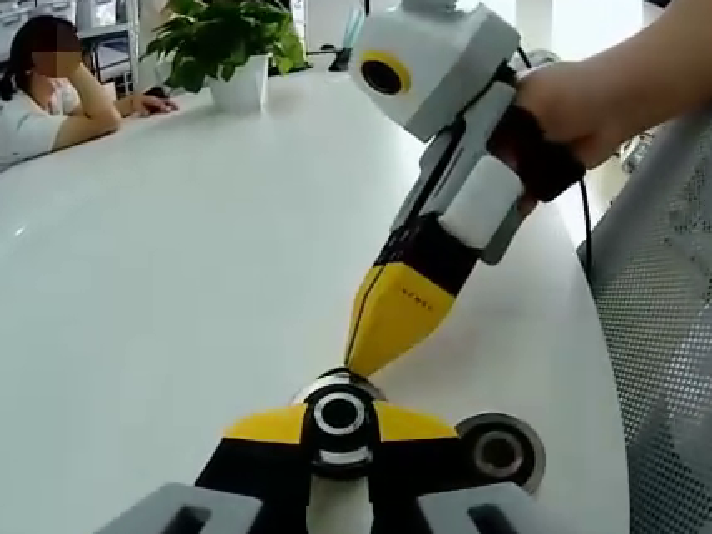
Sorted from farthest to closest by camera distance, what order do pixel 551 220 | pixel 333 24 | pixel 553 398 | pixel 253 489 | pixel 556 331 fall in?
pixel 333 24 > pixel 551 220 > pixel 556 331 > pixel 553 398 > pixel 253 489

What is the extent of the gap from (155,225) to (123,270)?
0.230ft

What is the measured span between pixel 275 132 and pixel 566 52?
225.55 inches

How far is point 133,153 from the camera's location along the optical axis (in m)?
0.484

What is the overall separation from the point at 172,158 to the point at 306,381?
16.92 inches

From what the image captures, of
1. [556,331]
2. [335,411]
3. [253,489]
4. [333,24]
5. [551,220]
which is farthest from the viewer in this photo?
[333,24]

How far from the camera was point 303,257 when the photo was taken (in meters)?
0.242

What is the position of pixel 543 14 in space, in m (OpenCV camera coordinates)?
(2.937, -3.848, 3.809)

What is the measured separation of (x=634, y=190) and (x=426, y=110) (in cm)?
18.7

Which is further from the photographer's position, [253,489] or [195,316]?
[195,316]

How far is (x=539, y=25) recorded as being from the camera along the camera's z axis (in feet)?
12.878

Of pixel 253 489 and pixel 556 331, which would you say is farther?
pixel 556 331

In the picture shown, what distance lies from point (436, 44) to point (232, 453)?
0.165m

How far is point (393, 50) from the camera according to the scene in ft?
0.451

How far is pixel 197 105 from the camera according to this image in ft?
2.782

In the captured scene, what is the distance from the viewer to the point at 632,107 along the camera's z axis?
128 mm

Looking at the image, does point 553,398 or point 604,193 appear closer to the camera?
point 553,398

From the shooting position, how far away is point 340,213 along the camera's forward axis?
0.966ft

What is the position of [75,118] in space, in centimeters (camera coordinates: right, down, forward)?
(-71.1, -36.1, 61.8)

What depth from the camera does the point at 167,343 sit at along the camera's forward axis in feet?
0.567

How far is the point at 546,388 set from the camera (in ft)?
0.489

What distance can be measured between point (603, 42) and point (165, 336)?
20.883 ft

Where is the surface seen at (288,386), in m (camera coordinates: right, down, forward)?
(-0.031, 0.056, 0.156)
